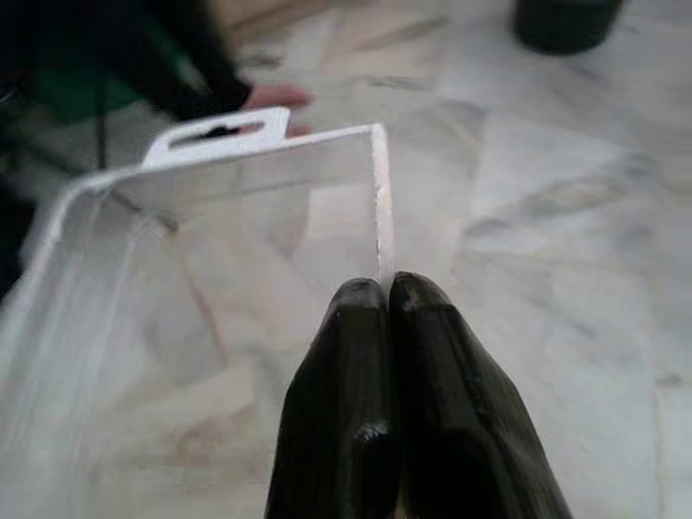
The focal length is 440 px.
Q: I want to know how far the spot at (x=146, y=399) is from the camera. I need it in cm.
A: Approximately 12.6 centimeters.
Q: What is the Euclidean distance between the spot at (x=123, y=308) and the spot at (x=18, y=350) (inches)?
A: About 1.2 inches, straight-line.
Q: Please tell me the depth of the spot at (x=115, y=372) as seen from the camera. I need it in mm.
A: About 131 millimeters.
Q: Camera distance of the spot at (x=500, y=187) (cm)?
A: About 87.2 centimeters from the camera.
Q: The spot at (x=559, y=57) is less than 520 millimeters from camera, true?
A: no
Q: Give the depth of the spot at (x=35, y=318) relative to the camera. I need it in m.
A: It's 0.120 meters away.
